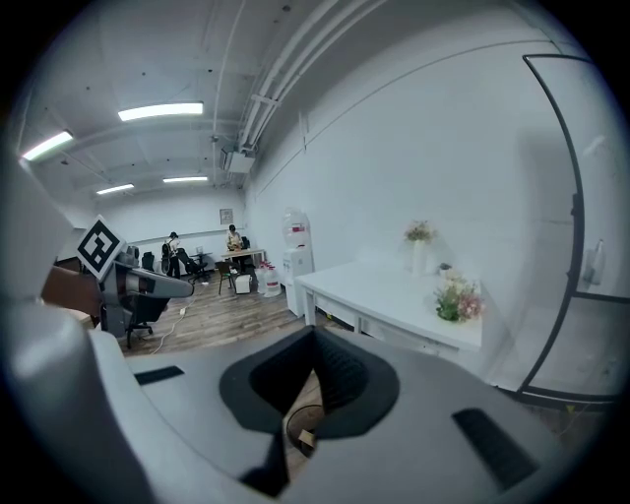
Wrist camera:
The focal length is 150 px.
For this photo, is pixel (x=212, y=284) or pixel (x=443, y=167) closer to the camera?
pixel (x=443, y=167)
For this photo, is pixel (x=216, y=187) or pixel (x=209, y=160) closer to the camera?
pixel (x=209, y=160)
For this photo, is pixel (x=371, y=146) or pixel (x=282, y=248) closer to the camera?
pixel (x=371, y=146)
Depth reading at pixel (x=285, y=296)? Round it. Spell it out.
two hundred forty-two centimetres
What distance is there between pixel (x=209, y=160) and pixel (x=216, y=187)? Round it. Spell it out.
one hundred twenty-six centimetres
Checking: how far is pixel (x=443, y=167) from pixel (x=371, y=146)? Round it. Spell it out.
fifty-six centimetres
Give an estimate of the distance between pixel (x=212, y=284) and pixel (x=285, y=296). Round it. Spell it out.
two hundred twenty-one centimetres
